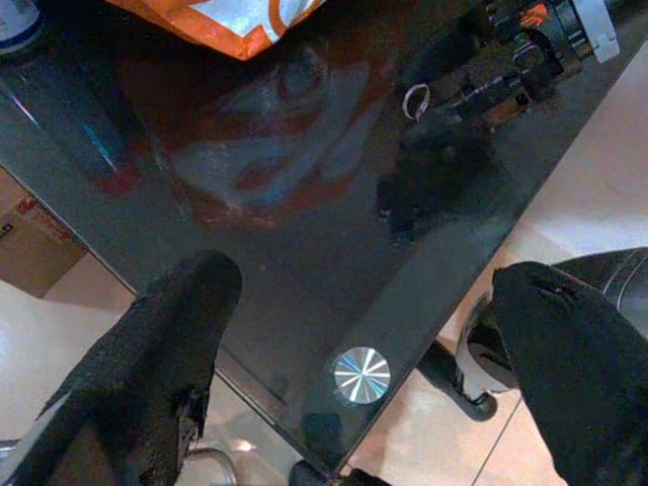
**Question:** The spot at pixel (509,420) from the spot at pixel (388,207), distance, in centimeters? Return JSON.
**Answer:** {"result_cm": 65.4}

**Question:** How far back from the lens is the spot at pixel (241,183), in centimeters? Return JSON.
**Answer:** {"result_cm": 26.8}

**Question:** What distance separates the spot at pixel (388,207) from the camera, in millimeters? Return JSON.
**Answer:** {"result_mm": 256}

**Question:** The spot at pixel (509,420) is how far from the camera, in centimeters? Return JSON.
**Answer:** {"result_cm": 73.3}

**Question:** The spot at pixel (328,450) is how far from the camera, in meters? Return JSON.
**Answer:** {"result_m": 0.199}

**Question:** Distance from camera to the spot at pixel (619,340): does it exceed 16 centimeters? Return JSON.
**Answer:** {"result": false}

